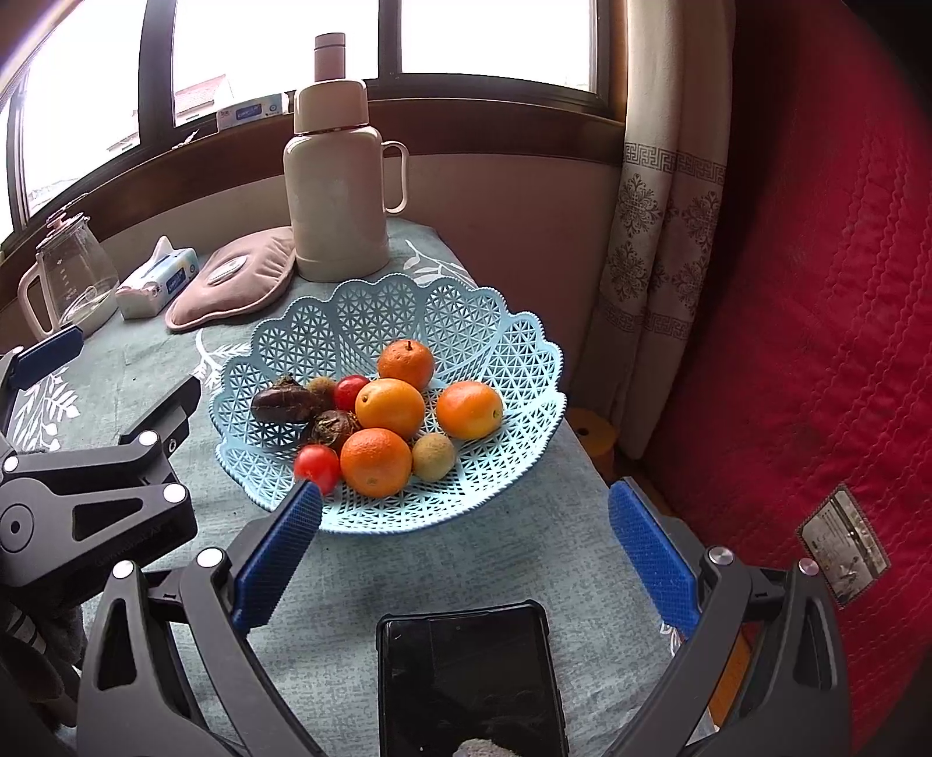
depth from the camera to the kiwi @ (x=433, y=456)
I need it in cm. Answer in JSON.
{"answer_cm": 19.4}
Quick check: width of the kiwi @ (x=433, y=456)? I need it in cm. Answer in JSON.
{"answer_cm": 2.4}
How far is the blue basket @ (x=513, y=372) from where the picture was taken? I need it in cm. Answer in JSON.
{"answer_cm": 24.4}
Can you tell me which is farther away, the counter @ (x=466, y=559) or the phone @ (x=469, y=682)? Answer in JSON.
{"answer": "counter"}
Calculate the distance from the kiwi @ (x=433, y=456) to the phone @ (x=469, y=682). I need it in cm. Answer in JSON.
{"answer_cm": 12.0}
